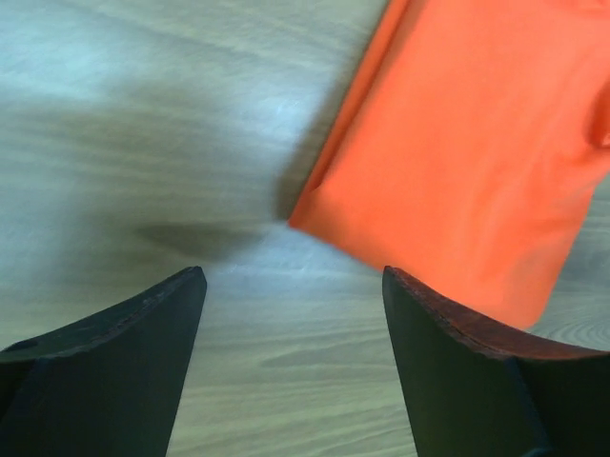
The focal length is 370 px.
Input: The spot at 431,349 and the spot at 139,104: distance (cm)?
Output: 13.4 centimeters
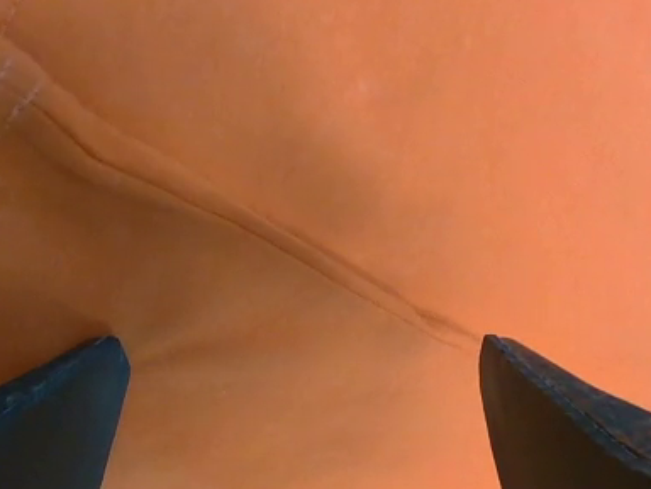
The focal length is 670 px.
Input: The spot at 95,435 and the spot at 572,58: distance (cm)?
Output: 15.7 centimeters
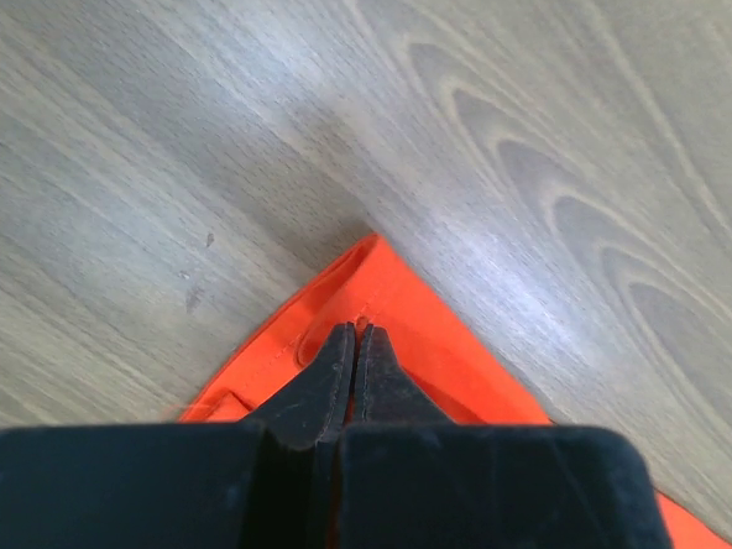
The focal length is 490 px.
Input: The spot at 275,427 and the spot at 3,43: distance (cm)?
Output: 17.3 centimeters
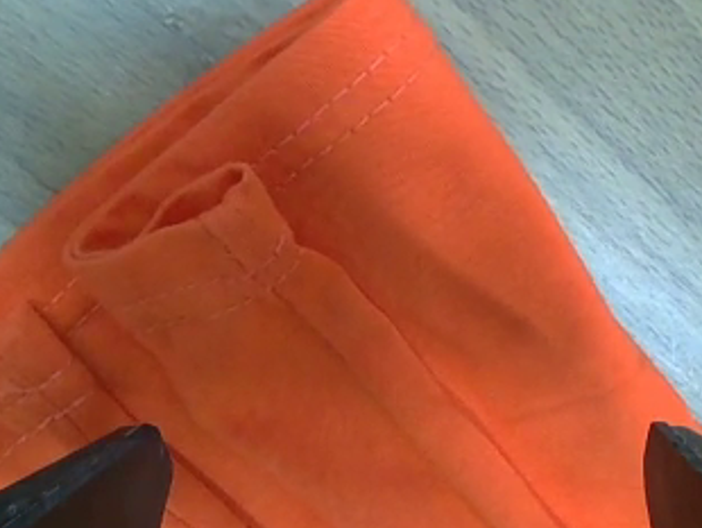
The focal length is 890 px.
Input: The spot at 447,402 and the spot at 383,526: distance (cm)?
Output: 3.0 centimeters
